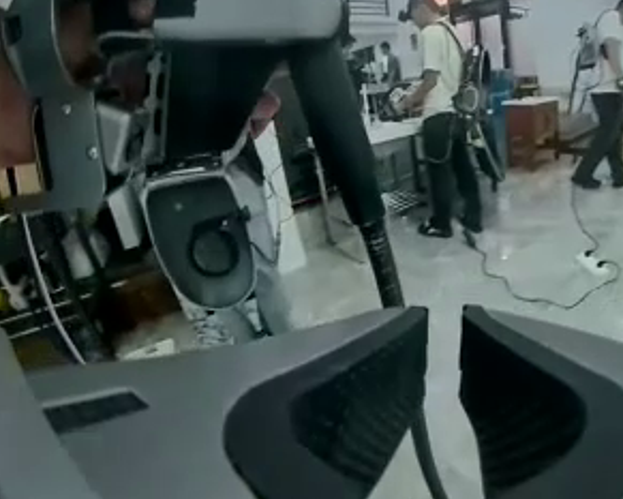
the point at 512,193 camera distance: 2.44 m.
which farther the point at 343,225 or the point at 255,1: The point at 343,225.
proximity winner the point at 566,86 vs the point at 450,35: The point at 450,35.
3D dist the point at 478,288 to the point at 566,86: 4.96 m.
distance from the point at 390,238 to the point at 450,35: 1.47 m.
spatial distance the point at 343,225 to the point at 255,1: 2.45 m.
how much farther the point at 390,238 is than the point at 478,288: 0.75 m.
